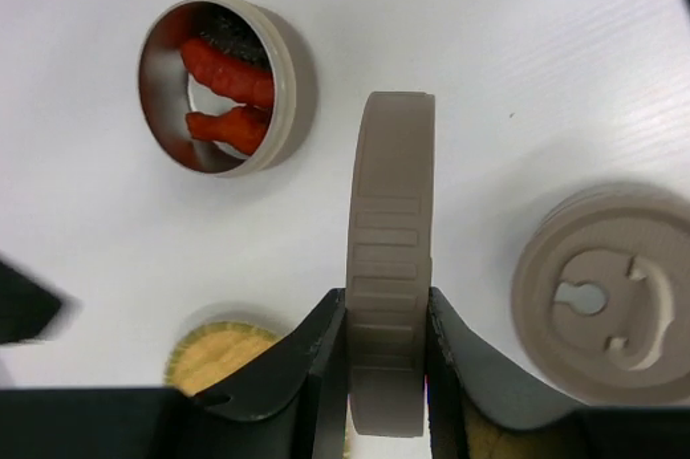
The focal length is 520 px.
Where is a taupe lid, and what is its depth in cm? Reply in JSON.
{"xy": [637, 301], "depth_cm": 25.6}
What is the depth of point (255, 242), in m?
0.41
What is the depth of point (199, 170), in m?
0.35
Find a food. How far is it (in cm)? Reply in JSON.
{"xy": [231, 78], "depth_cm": 34.1}
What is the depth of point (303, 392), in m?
0.08
